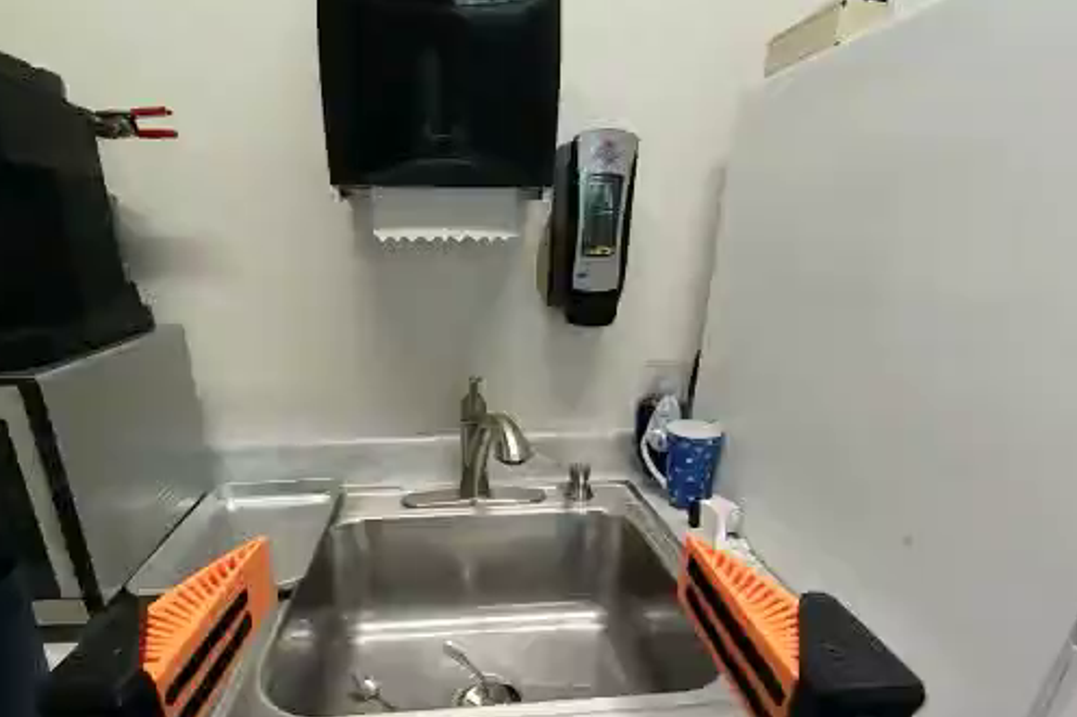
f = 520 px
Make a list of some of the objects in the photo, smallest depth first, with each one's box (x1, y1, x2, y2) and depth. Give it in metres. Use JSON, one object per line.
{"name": "metal faucet", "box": [458, 413, 532, 500], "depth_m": 0.725}
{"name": "soap dispenser", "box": [543, 128, 638, 328], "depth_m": 0.828}
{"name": "blue mug", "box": [649, 419, 723, 508], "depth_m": 0.859}

